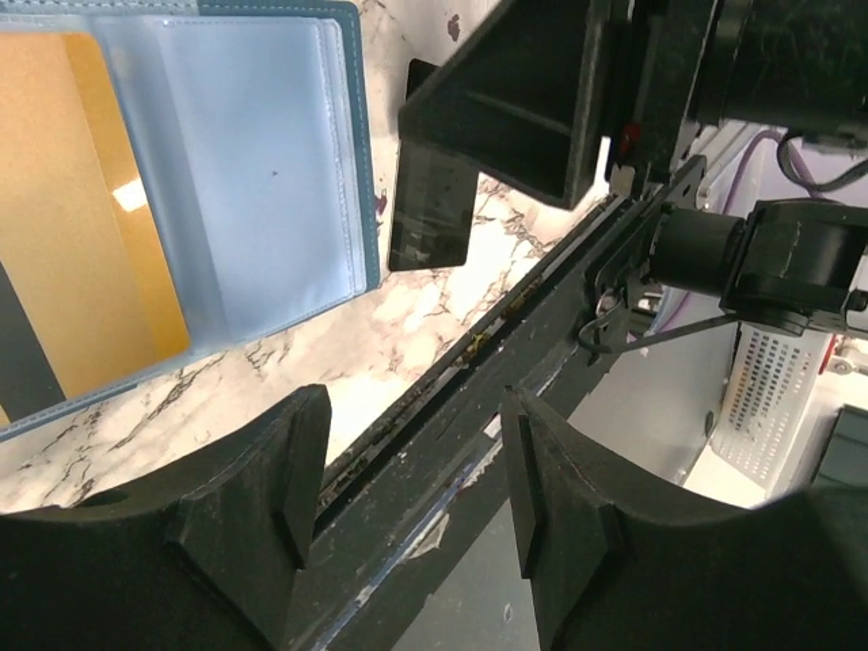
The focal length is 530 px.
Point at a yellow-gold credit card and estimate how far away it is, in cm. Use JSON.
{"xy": [88, 299], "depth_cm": 13.8}
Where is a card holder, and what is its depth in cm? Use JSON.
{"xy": [246, 118], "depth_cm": 15.4}
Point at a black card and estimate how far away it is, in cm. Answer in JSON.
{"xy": [436, 193], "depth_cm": 23.9}
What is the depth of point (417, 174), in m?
0.23
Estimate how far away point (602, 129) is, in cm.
15.5
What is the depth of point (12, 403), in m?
0.13
